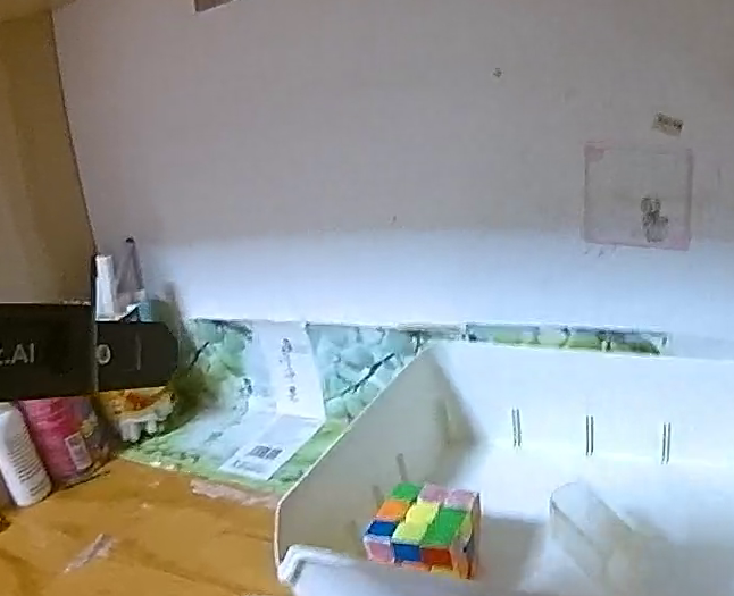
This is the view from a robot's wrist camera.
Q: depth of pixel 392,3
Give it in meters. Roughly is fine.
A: 0.47 meters
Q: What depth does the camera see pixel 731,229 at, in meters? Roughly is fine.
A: 0.40 meters
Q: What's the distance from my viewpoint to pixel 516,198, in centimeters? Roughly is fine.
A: 47 centimeters
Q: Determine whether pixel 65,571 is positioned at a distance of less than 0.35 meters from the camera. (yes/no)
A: No
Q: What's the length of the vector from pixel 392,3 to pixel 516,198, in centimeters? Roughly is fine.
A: 17 centimeters
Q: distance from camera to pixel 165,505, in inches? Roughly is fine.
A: 22 inches
